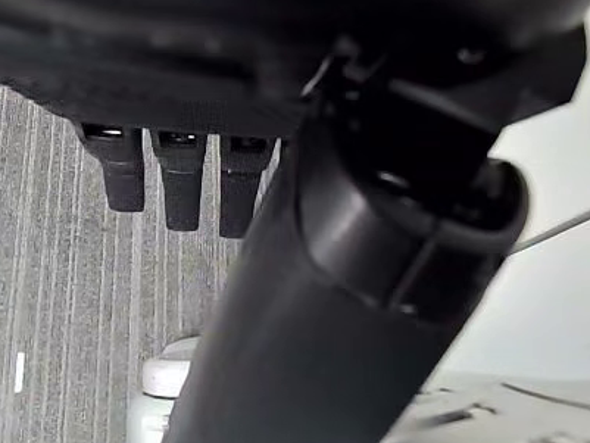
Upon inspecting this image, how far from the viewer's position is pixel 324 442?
7.0 cm

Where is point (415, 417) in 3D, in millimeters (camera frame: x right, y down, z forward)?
(25, 42, 96)

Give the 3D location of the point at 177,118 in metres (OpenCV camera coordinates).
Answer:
(-0.020, -0.017, 0.074)

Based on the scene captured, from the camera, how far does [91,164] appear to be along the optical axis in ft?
2.106

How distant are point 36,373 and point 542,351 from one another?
1.912 ft

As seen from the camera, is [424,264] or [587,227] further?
[587,227]

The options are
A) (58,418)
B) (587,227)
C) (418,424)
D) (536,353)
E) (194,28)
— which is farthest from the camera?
(58,418)

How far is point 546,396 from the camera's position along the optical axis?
5.30 inches

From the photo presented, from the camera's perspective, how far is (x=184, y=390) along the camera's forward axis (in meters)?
0.077

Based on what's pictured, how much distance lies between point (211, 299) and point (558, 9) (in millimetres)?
590

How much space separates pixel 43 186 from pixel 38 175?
0.018 metres

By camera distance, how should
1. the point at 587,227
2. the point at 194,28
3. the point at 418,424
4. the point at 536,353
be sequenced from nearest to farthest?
the point at 194,28, the point at 418,424, the point at 587,227, the point at 536,353

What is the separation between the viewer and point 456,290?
53 mm

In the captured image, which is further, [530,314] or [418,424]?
[530,314]

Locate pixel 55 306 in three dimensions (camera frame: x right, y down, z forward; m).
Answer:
(-0.329, 0.117, 0.576)

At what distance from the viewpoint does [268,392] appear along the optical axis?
2.51 inches

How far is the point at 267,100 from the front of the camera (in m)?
0.060

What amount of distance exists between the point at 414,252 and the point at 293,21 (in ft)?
0.094

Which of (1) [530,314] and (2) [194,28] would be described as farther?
(1) [530,314]

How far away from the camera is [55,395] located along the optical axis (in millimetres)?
544

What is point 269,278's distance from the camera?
57 mm

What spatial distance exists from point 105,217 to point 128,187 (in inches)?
21.05

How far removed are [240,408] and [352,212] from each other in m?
0.037
